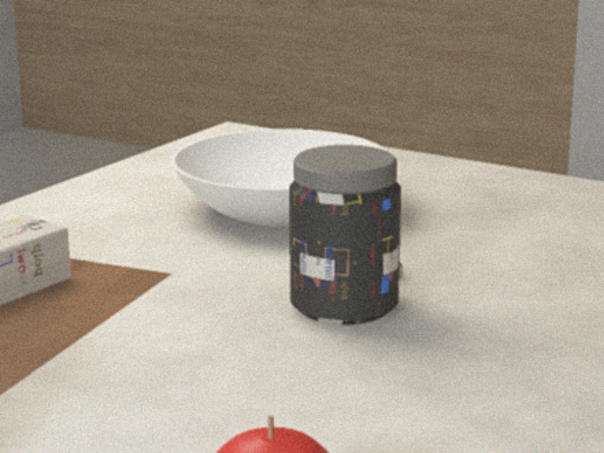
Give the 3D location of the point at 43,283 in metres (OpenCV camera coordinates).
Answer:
(-0.177, 0.039, 0.873)

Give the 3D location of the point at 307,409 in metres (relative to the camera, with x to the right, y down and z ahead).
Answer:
(0.003, 0.102, 0.704)

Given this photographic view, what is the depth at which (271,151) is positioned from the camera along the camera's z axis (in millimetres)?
1098

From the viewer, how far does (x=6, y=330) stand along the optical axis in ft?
2.656

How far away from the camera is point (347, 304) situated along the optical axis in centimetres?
80.3

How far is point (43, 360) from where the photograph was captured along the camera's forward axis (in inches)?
30.19

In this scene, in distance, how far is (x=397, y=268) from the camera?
82.1 centimetres

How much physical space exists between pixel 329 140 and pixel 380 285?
0.306m

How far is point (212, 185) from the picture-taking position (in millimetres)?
954

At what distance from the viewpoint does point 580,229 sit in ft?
3.242

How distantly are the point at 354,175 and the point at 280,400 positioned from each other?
0.151 metres

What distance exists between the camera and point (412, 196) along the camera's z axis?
1070 millimetres
